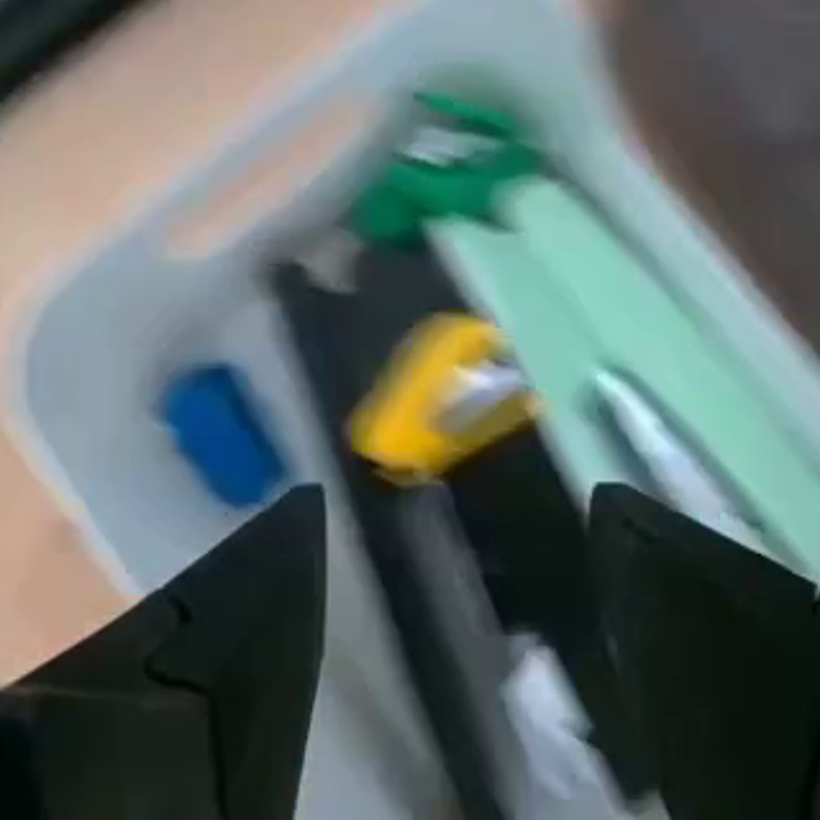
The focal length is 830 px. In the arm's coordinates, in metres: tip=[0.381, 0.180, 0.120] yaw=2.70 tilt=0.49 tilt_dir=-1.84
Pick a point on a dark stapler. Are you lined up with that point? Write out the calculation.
Dark stapler: pixel (434, 536)
Where the gripper would land: (455, 496)
Error right in the image ≈ -0.005 m
Error up in the image ≈ -0.010 m
Image right, in the arm's axes = (cos(yaw), sin(yaw)) = (cos(2.70), sin(2.70)) = (-0.904, 0.427)
Image up, in the arm's axes = (-sin(yaw), cos(yaw)) = (-0.427, -0.904)
Move = error right × image right + error up × image up = -0.005 × (-0.904, 0.427) + (-0.010) × (-0.427, -0.904) = (0.009, 0.007) m
New position = tip + move = (0.381, 0.180) + (0.009, 0.007) = (0.390, 0.187) m
Length of the move = √(0.009² + 0.007²) = 0.011 m
Lined up (within 0.02 m)? 0.011 < 0.02, so yes
